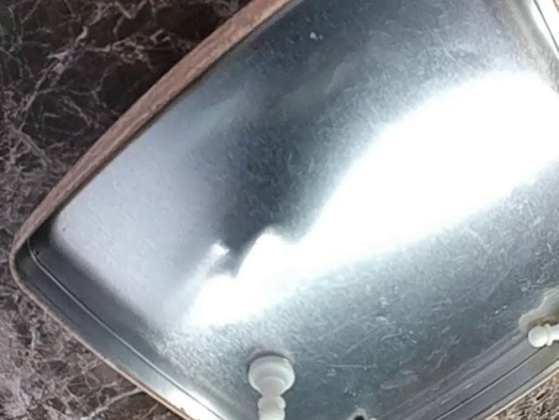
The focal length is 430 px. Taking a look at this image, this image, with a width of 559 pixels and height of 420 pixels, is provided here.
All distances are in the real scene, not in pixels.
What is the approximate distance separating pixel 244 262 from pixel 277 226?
15mm

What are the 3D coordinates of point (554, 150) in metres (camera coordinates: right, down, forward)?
(0.087, -0.019, 0.114)

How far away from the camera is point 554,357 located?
0.138 m

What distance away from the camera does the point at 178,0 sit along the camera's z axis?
0.319 ft

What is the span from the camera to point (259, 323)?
0.135 m

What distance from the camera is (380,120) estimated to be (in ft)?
0.359

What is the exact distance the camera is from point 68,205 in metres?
0.116

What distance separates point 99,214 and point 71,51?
48 mm

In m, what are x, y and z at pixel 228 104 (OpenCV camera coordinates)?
(-0.013, -0.027, 0.107)

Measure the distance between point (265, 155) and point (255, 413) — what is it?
0.101 m

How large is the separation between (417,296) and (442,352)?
3.1cm

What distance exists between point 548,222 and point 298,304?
89 millimetres

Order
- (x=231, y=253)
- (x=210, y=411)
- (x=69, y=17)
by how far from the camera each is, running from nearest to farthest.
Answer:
(x=69, y=17)
(x=231, y=253)
(x=210, y=411)

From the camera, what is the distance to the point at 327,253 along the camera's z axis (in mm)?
125

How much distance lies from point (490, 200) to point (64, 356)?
0.160m

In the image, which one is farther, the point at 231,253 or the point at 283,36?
the point at 231,253

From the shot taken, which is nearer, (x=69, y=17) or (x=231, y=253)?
(x=69, y=17)

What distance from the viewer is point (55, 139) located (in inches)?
4.33

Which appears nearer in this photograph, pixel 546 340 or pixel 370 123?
pixel 370 123

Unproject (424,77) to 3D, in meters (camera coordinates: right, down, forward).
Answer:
(0.038, -0.035, 0.105)

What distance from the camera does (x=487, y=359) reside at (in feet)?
0.487

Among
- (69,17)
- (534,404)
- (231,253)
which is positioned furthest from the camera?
(534,404)

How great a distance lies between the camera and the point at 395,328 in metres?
0.138
